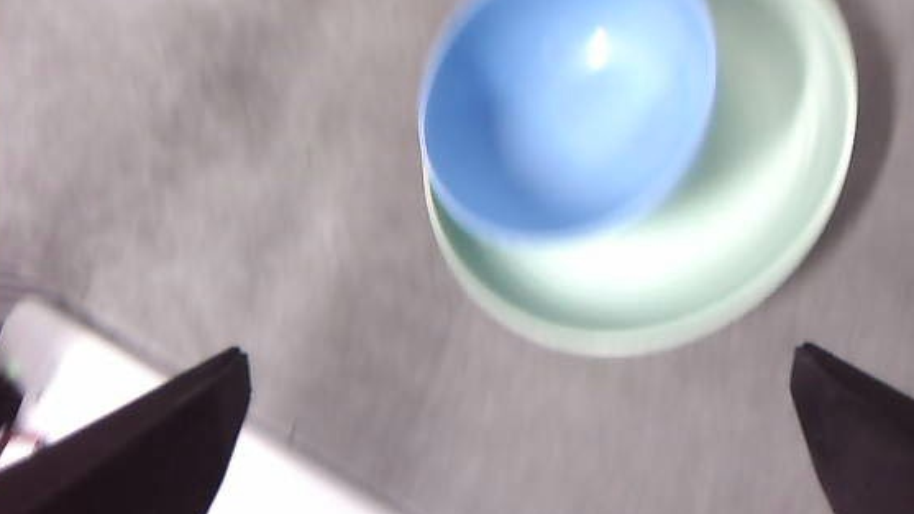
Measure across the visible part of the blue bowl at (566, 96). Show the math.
Real size ≈ 12.8 cm
Opposite edges: (422, 88), (714, 88)
Size in the image = 714 − 422 = 292 px
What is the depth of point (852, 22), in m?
0.312
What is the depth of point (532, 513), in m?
0.327
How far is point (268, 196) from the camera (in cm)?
45.2
